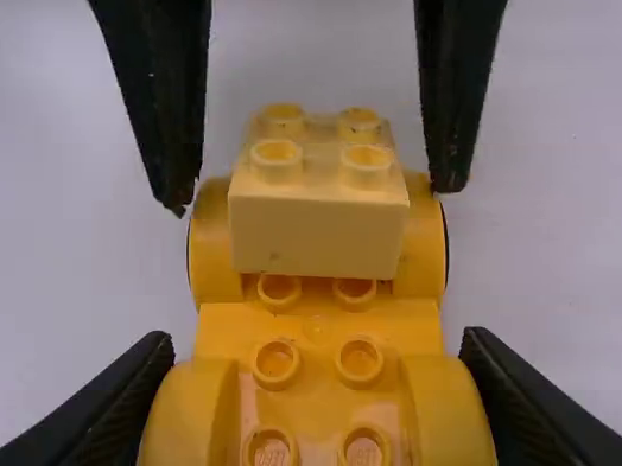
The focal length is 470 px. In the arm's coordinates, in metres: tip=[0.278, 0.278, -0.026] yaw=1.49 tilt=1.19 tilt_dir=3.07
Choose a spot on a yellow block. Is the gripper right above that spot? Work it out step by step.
Yellow block: at (317, 187)
Spot straight below the gripper: (324, 357)
Offset right in the picture ~ -0.001 m
Offset up in the picture ~ 0.019 m
Picture right, in the arm's axes = (cos(yaw), sin(yaw)) = (cos(1.49), sin(1.49)) = (0.081, 0.997)
Picture up, in the arm's axes = (-sin(yaw), cos(yaw)) = (-0.997, 0.081)
Move = offset right * picture right + offset up * picture up = -0.001 * (0.081, 0.997) + 0.019 * (-0.997, 0.081) = (-0.019, 0.001) m
Goal = tip + move = (0.278, 0.278) + (-0.019, 0.001) = (0.259, 0.279) m
Length of the move = sqrt((-0.019)**2 + 0.001**2) = 0.019 m
Lined up (within 0.02 m)? 0.019 < 0.02, so yes
